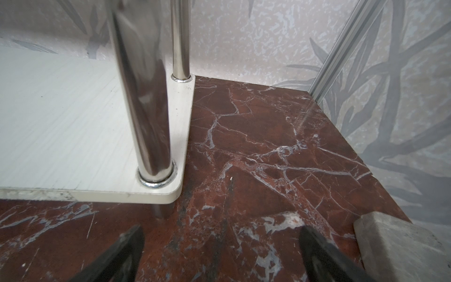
Q1. Is the gripper going to be short of the grey block at <401, 250> even after moving 2 centimeters in the direction it points? True or false?
A1. true

Q2. wrist camera vertical offset from the tool axis to the grey block at <401, 250>
A2. down 6.7 centimeters

Q3. how far is the grey block at <401, 250> off the gripper centerline, left or right?
A3. right 17.4 centimeters

